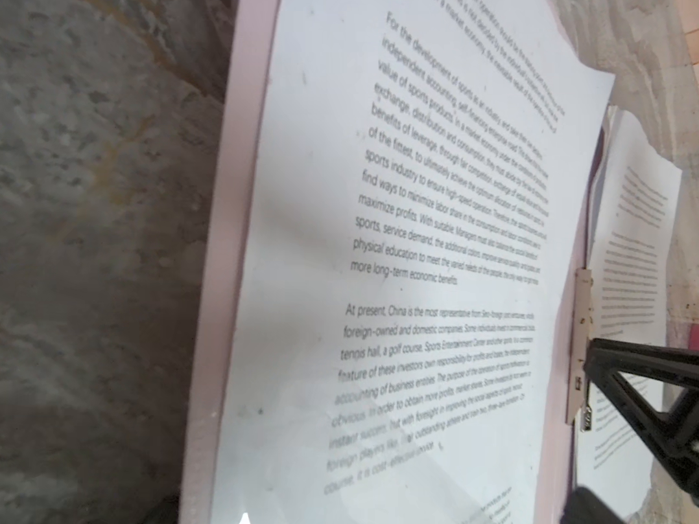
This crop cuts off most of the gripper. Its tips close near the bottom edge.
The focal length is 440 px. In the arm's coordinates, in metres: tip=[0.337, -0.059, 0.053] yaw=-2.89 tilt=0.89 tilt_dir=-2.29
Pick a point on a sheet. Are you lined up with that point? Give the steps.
Sheet: at (641, 180)
Going straight down, the gripper lands at: (288, 470)
Offset right in the image: about 0.356 m
Offset up in the image: about 0.113 m
Image right, in the arm's axes = (cos(yaw), sin(yaw)) = (cos(-2.89), sin(-2.89)) = (-0.969, -0.249)
Image up, in the arm's axes = (-sin(yaw), cos(yaw)) = (0.249, -0.969)
Move = offset right * image right + offset up * image up = 0.356 * (-0.969, -0.249) + 0.113 * (0.249, -0.969) = (-0.317, -0.198) m
Target = tip + move = (0.337, -0.059) + (-0.317, -0.198) = (0.020, -0.257) m
Distance to move = sqrt((-0.317)^2 + (-0.198)^2) = 0.374 m
Lined up (within 0.02 m)? 0.374 >= 0.02, so no
